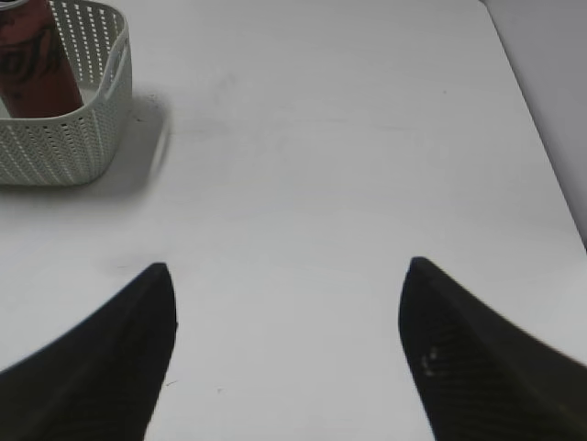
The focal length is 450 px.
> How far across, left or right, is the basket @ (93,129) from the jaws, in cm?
14.0 cm to the left.
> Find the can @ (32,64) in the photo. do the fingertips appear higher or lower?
Lower.
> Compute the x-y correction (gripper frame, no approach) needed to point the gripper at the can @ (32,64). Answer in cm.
17.7 cm to the left / 3.0 cm up.
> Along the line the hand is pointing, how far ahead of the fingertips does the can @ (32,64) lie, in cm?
23.6 cm.
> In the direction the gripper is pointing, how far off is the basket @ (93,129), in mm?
226 mm.
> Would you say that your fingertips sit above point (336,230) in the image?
No.
